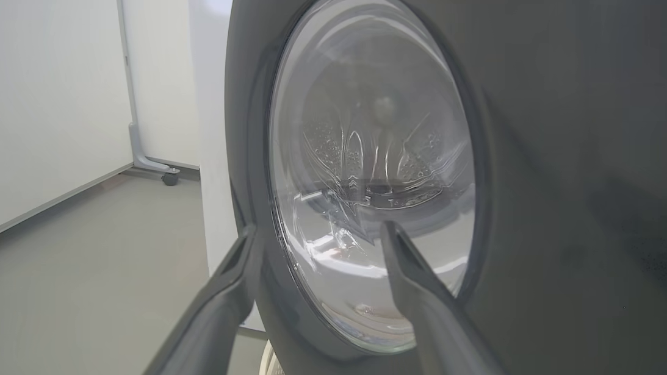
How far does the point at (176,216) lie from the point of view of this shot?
Roughly 89.4 cm.
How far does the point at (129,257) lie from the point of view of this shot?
Roughly 70.1 cm.
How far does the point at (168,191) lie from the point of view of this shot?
Roughly 102.5 cm.
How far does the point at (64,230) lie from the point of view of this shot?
Roughly 73.0 cm.
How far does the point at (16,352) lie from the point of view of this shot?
Roughly 44.1 cm.
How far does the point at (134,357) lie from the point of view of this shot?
Roughly 49.2 cm.
